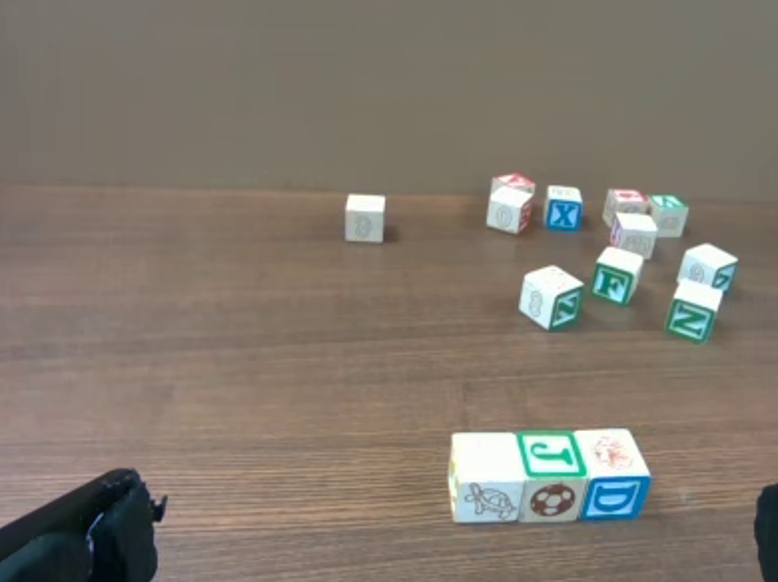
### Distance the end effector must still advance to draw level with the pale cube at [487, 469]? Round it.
Approximately 16 cm

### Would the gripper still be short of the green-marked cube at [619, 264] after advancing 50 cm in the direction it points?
No

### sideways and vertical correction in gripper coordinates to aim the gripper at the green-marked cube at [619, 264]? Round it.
11 cm right, 13 cm down

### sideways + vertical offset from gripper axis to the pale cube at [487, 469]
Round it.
1 cm right, 14 cm down

